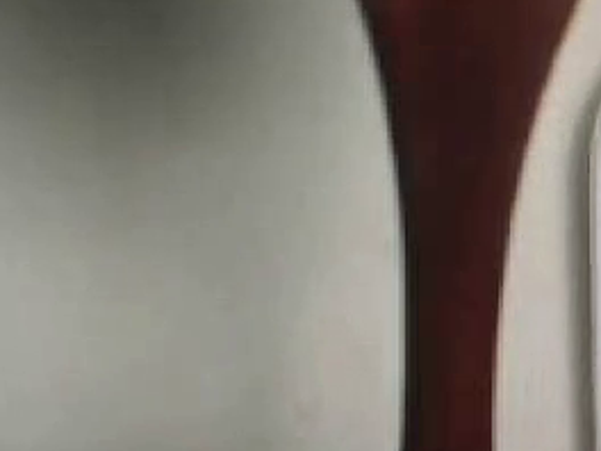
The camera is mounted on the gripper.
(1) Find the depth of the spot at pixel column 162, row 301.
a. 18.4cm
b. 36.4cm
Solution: a.
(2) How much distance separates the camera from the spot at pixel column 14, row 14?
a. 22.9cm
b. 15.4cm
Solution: b.
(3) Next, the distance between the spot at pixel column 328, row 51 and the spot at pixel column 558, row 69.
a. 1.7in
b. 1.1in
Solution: a.
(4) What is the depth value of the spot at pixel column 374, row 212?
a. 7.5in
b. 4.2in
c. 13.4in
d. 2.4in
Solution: a.
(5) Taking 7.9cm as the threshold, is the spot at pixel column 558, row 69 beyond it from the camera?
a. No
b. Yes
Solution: b.
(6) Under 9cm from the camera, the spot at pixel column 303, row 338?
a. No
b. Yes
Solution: a.
